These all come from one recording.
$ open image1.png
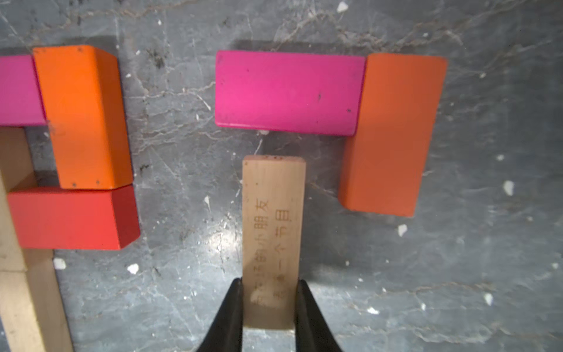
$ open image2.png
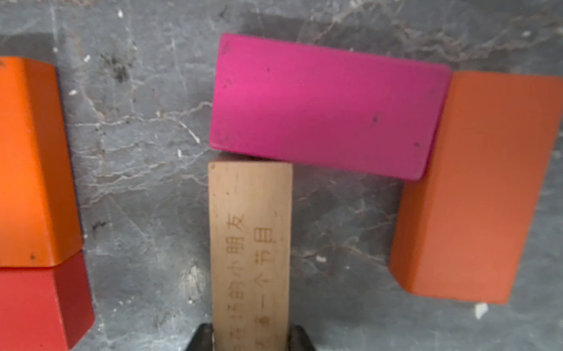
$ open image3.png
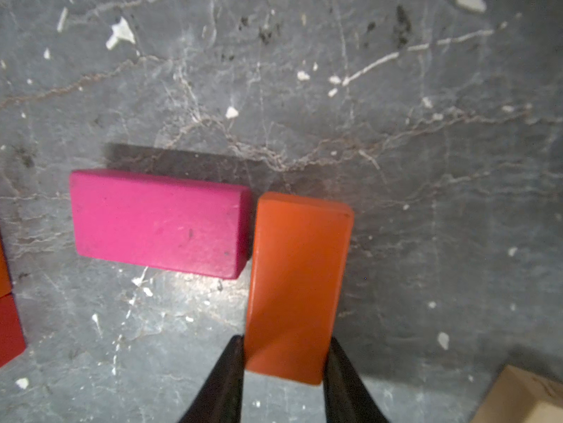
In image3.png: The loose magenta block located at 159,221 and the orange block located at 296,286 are 5.0 centimeters apart.
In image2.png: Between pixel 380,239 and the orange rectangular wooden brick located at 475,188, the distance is 3.1 centimeters.
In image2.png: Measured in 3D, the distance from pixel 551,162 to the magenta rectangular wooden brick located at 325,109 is 7.9 centimeters.
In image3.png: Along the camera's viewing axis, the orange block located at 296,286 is 7.6 centimeters out.
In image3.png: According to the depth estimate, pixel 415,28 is 7.3 centimeters from the camera.
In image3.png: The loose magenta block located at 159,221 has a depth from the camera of 8.1 centimeters.
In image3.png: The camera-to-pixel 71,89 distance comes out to 9.1 centimeters.
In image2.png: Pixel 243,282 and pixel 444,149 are 6.8 centimeters apart.
